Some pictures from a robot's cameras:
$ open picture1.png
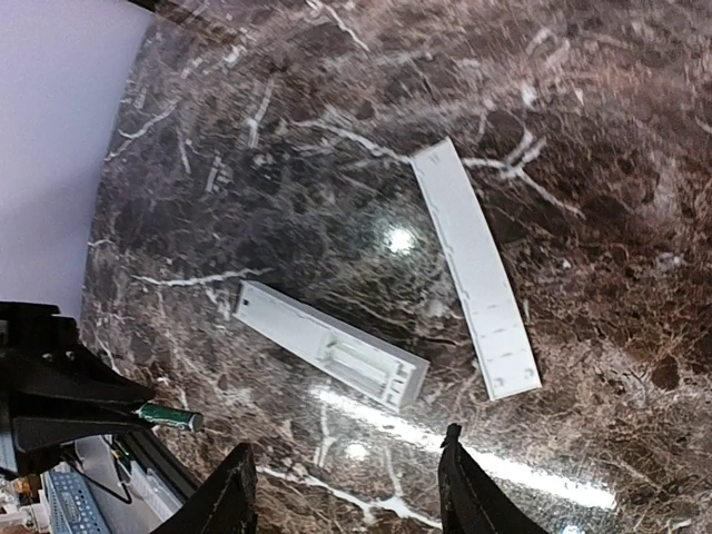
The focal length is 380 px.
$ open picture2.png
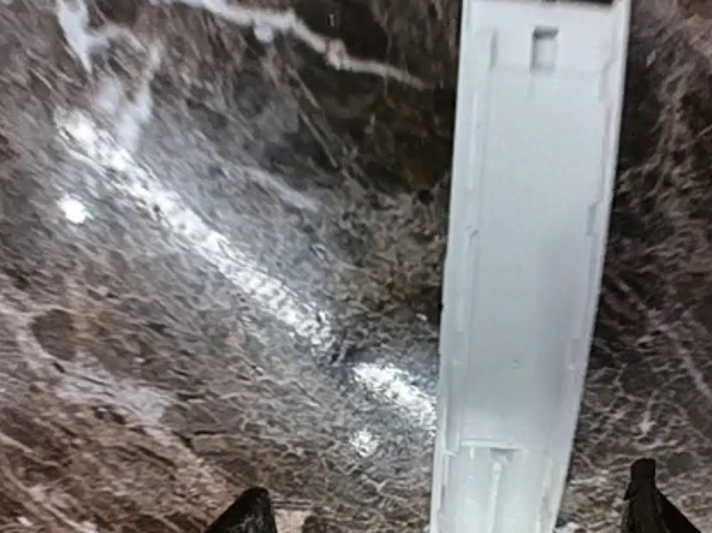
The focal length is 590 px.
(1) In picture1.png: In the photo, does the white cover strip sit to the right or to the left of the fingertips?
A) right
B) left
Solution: A)
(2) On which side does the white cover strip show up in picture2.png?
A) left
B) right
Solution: B)
